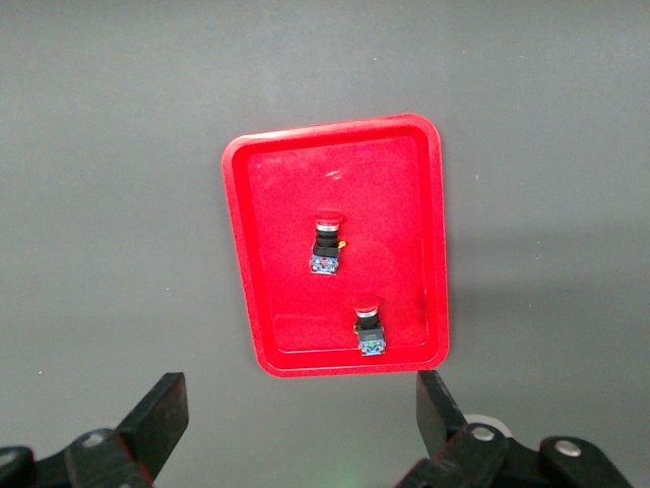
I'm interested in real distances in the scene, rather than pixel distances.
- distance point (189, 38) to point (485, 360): 573mm
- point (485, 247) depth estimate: 509mm
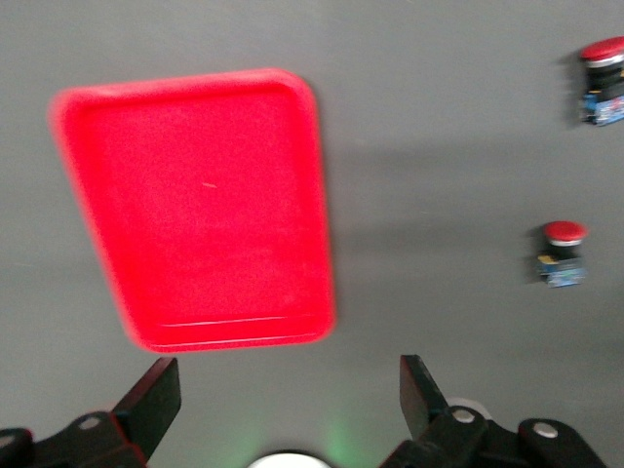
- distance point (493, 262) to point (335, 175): 234mm
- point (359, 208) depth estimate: 451mm
